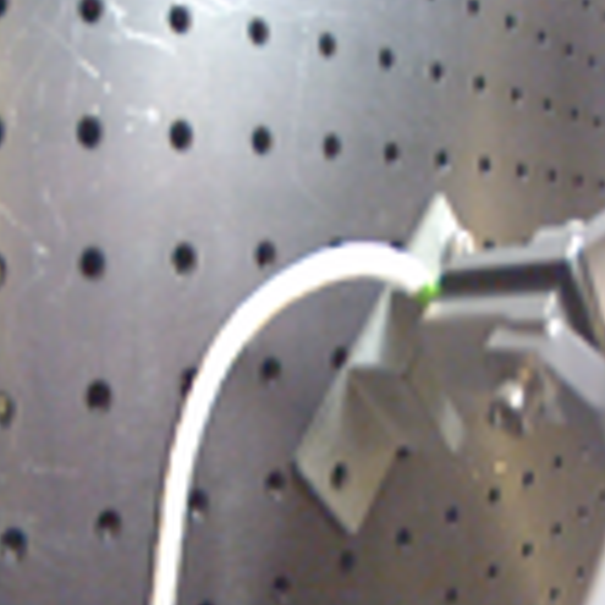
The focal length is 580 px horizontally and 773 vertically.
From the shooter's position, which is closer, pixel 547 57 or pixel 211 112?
pixel 211 112

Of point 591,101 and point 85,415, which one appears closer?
point 85,415

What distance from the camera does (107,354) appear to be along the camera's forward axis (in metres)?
0.142

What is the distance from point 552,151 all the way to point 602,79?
0.229 feet

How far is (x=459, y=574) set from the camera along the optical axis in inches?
8.40

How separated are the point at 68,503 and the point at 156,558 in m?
0.027

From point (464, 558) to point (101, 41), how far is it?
0.189 metres

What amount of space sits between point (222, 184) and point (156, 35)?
1.44 inches

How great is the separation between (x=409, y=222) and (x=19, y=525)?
0.468 ft

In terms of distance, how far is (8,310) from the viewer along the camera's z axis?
12.8cm

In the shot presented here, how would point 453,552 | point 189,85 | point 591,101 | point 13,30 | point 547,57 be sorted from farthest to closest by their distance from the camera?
point 591,101 → point 547,57 → point 453,552 → point 189,85 → point 13,30

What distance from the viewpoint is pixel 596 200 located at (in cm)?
27.3

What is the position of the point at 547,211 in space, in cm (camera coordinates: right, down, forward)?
(11.1, -3.1, 24.6)

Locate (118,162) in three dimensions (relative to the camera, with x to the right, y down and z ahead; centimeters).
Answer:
(-4.8, -2.7, 14.3)

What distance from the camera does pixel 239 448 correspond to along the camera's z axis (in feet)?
0.532

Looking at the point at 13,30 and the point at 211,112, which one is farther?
the point at 211,112

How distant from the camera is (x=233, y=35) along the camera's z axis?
161mm

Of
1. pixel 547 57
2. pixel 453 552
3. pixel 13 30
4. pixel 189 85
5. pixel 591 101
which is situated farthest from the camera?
pixel 591 101

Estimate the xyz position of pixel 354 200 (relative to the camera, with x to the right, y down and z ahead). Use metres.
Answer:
(0.017, -0.025, 0.185)

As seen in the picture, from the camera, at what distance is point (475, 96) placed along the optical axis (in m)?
0.219

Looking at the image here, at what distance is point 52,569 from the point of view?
132mm

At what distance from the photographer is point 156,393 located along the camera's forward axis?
5.86 inches
